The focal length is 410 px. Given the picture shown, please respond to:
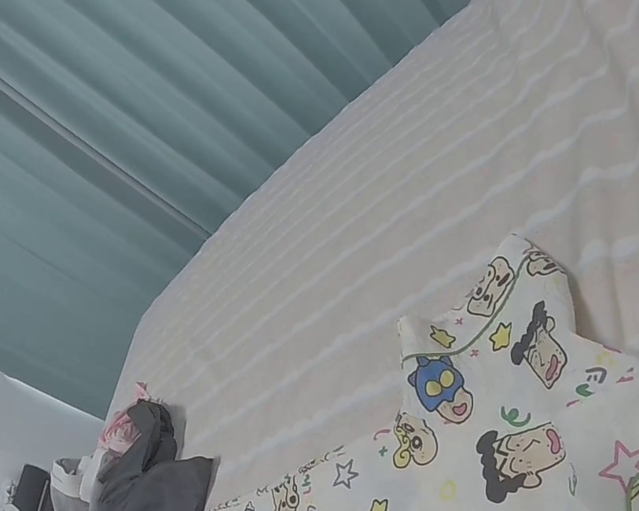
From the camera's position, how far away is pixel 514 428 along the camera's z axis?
0.685 ft

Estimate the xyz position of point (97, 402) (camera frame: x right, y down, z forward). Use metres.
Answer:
(-1.438, 0.845, 2.356)

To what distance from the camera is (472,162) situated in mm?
457

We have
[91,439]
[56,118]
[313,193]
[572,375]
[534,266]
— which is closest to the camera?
[572,375]

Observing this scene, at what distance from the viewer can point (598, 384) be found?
16.2cm

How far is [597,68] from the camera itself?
0.365 meters

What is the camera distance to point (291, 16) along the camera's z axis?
130.3 centimetres

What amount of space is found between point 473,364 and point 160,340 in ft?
3.418

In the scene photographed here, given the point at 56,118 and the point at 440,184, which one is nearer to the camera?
the point at 440,184

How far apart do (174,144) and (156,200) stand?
0.809 ft

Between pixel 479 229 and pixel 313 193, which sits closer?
pixel 479 229

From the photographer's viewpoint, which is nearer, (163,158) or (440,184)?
(440,184)

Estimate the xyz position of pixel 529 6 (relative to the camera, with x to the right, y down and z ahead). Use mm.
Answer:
(302, -406, 552)

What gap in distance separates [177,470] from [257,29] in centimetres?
132.9

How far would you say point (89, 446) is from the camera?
2219 mm

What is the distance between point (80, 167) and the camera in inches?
61.10

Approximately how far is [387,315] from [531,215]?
0.166 metres

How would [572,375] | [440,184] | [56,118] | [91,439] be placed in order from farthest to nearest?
[91,439] > [56,118] > [440,184] > [572,375]

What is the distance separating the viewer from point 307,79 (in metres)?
1.420

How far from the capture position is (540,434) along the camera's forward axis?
0.194 meters

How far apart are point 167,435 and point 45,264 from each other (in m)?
1.577

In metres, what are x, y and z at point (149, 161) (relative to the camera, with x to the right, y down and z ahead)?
(-0.654, -0.372, 1.573)

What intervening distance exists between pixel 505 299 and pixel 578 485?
0.155 metres
